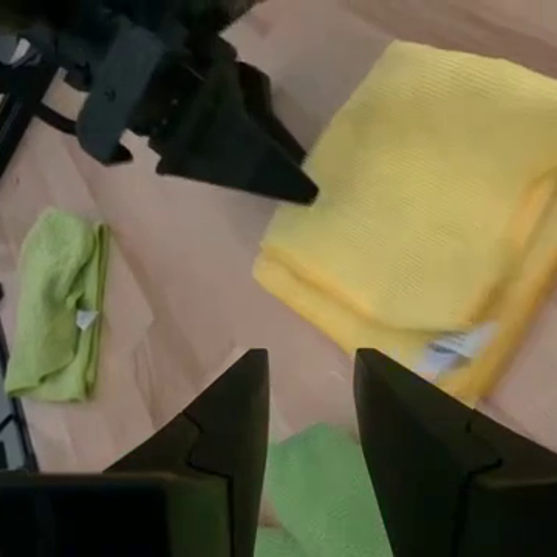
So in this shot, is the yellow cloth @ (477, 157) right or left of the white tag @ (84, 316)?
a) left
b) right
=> b)
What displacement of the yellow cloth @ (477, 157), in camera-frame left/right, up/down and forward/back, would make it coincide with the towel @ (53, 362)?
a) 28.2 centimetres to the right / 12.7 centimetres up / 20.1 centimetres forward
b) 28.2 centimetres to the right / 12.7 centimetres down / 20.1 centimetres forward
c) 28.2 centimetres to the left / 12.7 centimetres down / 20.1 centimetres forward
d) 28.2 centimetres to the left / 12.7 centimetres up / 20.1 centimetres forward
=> c)
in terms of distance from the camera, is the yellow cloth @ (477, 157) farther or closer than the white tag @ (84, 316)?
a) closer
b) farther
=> a)
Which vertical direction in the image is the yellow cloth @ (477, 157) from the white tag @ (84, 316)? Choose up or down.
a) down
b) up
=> b)
